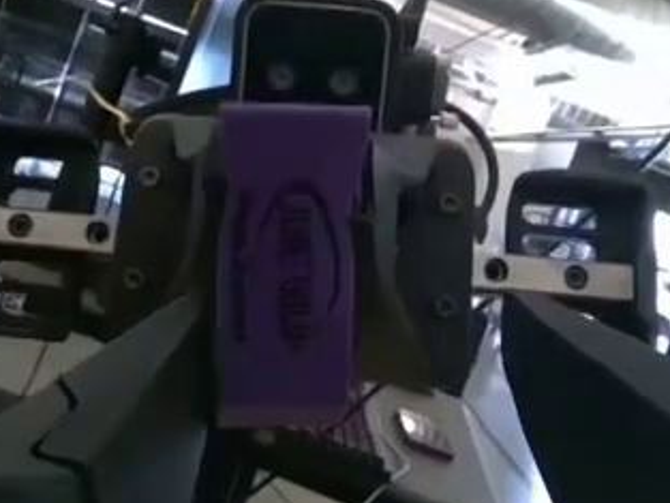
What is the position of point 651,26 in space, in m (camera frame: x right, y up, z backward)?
(1.873, 1.336, -4.108)

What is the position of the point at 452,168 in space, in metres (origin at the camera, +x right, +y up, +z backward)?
(0.028, 0.021, -0.170)

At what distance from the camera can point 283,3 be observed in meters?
0.20

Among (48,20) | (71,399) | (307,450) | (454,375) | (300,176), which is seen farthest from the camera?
(48,20)

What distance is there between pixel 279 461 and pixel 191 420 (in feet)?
2.88

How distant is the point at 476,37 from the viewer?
4.85 metres

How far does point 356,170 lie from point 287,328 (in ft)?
0.08

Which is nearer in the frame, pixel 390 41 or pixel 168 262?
pixel 168 262

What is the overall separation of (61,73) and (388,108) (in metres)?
5.44

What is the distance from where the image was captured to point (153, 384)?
0.07 metres

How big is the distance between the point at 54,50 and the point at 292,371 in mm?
5603

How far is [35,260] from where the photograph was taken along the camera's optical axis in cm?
18.4

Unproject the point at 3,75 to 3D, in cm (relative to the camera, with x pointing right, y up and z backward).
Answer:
(-249.3, 131.5, -498.1)

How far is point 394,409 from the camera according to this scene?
1.23 metres

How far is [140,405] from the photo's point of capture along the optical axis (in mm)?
71

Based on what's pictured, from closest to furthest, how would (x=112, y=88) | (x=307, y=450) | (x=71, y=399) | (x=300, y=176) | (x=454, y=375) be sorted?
(x=71, y=399), (x=300, y=176), (x=454, y=375), (x=307, y=450), (x=112, y=88)

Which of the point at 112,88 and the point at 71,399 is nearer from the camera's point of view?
the point at 71,399

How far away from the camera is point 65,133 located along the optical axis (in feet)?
0.61

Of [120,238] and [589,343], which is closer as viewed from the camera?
[589,343]

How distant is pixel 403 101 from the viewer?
0.22 metres

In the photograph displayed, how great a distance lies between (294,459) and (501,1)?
398.6 centimetres

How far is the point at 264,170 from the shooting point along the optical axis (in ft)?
0.32
